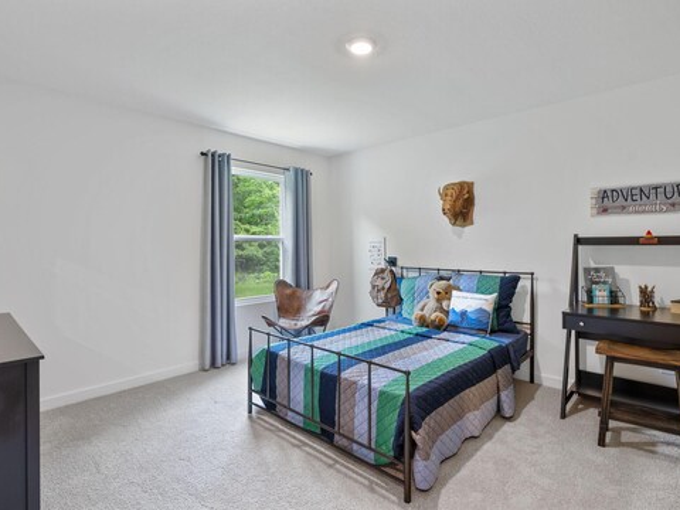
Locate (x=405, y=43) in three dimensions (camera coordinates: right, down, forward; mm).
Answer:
(376, -1197, 2310)

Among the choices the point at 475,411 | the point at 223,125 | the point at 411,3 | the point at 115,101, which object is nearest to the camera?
the point at 411,3

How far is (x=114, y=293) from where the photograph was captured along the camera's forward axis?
11.2ft

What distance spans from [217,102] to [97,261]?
61.8 inches

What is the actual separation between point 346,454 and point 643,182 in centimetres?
275

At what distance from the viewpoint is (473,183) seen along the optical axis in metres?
3.78

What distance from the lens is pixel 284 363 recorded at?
108 inches

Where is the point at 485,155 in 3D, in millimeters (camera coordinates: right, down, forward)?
(1330, -911, 3696)

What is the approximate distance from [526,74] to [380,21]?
3.93 ft

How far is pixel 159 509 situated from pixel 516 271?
3024mm

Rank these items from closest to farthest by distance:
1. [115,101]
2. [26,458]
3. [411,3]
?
[26,458] → [411,3] → [115,101]

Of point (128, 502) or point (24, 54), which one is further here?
point (24, 54)

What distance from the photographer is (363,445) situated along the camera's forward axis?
219 cm

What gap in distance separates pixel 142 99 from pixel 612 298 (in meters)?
3.82

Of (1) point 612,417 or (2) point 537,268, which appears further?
(2) point 537,268

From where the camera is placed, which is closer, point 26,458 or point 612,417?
point 26,458

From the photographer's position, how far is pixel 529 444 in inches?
95.4

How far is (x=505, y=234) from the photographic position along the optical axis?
141 inches

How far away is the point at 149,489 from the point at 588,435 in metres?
2.54

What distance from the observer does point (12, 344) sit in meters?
1.60

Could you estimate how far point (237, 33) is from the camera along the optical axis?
7.34ft

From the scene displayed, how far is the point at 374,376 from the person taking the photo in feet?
7.67

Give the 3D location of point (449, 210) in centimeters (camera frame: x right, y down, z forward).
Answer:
(103, -42, 380)
